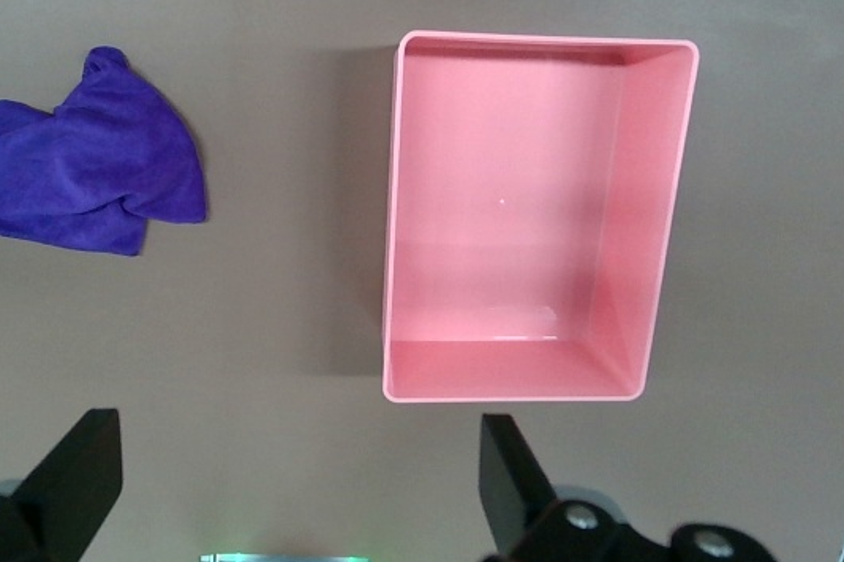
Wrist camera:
How distant is the purple cloth located at [78, 176] from the gripper fingertips in metres? 0.444
